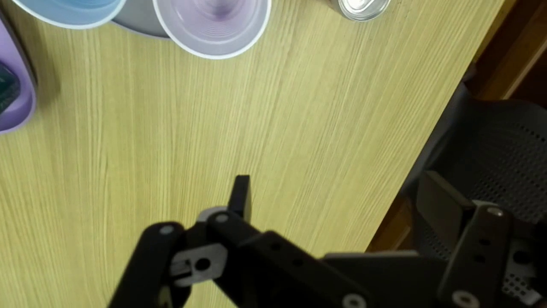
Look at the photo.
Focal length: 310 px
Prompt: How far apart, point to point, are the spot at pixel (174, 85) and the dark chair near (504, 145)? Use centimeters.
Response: About 74.3 centimeters.

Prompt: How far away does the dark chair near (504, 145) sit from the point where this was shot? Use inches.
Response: About 28.8 inches.

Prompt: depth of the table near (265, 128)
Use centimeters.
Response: About 46.7 centimeters.

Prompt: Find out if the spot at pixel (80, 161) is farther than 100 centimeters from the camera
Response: No.

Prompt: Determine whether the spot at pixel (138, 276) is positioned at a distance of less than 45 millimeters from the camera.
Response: No.

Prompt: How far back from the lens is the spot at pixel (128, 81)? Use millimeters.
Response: About 397 millimeters.

